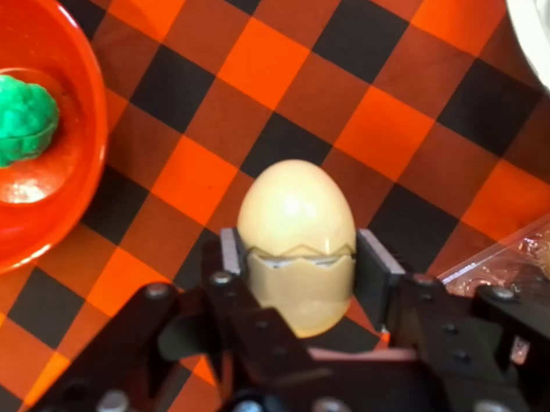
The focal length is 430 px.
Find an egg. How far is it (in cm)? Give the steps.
Location: (295, 209)
Edges: (280, 161), (321, 333)
Apparent span = sqrt((321 - 280)**2 + (333 - 161)**2) = 177 px
True span ~ 6.5 cm
Depth = focal length * true span / apparent span = 430 * 6.5 / 177 = 15.8 cm
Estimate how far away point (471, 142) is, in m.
0.245
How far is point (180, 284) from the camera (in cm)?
27.2
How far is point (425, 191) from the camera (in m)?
0.250
